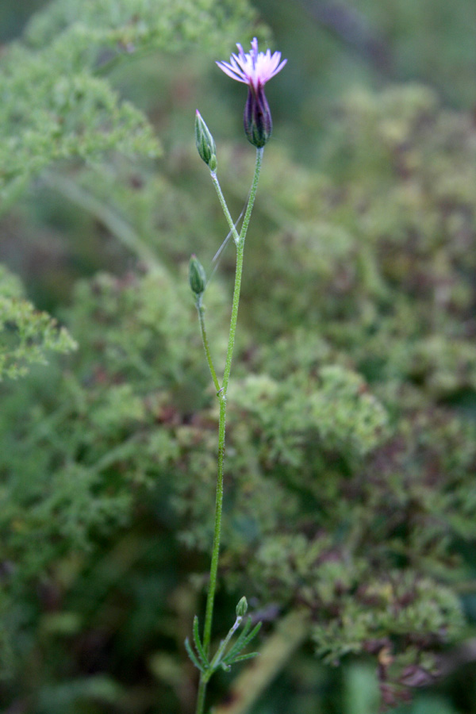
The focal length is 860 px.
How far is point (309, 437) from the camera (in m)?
0.24
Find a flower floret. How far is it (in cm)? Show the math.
Pixel: (253, 66)
Endpoints: (220, 67), (285, 63)
Apparent span = sqrt((285 - 220)**2 + (67 - 63)**2) = 65 px
Actual span ~ 1.3 cm
Depth = focal length * actual span / apparent span = 860 * 1.3 / 65 = 17.2 cm
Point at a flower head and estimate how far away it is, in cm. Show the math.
Pixel: (255, 82)
Endpoints: (253, 38), (259, 147)
Apparent span = sqrt((259 - 253)**2 + (147 - 38)**2) = 109 px
Actual span ~ 2.3 cm
Depth = focal length * actual span / apparent span = 860 * 2.3 / 109 = 18.1 cm
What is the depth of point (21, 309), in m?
0.21
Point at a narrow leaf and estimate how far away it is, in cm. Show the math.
Pixel: (199, 644)
Endpoints: (193, 617), (205, 668)
Apparent span = sqrt((205 - 193)**2 + (668 - 617)**2) = 52 px
Actual span ~ 1.1 cm
Depth = focal length * actual span / apparent span = 860 * 1.1 / 52 = 18.2 cm
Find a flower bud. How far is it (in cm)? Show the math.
Pixel: (205, 143)
Endpoints: (197, 109), (213, 170)
Apparent span = sqrt((213 - 197)**2 + (170 - 109)**2) = 63 px
Actual span ~ 1.3 cm
Depth = focal length * actual span / apparent span = 860 * 1.3 / 63 = 17.7 cm
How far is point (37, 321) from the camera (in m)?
0.21
